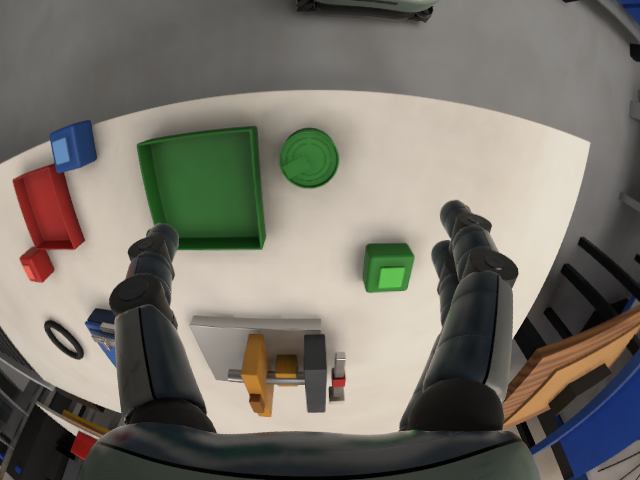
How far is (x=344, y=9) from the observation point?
642 millimetres

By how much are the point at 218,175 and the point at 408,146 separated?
0.676 ft

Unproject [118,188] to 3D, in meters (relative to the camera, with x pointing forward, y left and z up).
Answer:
(0.272, 0.257, 0.066)

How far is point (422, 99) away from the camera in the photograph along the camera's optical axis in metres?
0.239

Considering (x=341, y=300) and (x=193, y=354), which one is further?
(x=193, y=354)

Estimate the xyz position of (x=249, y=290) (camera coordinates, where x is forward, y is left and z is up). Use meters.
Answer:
(0.354, 0.096, -0.069)

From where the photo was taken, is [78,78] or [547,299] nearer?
[78,78]

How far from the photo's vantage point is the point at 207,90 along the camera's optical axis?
85.0 centimetres

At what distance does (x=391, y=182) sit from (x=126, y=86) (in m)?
1.178

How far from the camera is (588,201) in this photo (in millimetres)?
1105

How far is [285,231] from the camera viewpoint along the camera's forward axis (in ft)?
1.020

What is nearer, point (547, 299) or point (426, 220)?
point (426, 220)

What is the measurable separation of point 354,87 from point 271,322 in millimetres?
866

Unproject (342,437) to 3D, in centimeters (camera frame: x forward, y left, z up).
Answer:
(3.3, -0.3, -3.0)

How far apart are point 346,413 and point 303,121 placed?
62.9 cm

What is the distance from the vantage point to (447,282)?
0.345ft

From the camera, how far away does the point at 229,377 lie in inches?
14.19

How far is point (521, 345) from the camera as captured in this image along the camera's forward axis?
2.195ft

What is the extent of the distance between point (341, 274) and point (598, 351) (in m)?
1.219

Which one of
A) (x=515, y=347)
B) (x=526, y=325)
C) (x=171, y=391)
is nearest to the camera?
(x=171, y=391)

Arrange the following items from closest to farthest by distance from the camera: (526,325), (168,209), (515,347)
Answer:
(168,209) → (526,325) → (515,347)

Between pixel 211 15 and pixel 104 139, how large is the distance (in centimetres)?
85.9

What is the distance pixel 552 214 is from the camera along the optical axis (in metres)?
0.308
